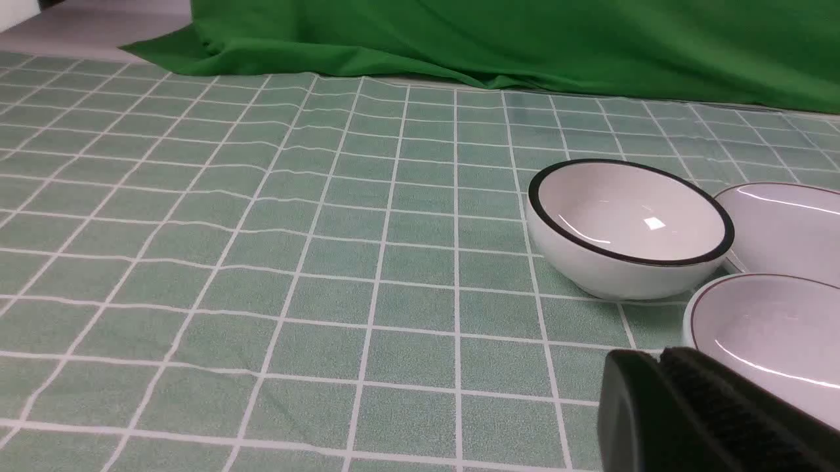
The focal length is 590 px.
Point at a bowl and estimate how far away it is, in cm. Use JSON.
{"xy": [634, 233], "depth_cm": 37.8}
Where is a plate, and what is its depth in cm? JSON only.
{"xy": [762, 316], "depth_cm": 32.6}
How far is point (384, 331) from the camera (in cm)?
32.2
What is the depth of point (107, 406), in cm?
27.1
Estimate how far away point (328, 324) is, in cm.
32.4
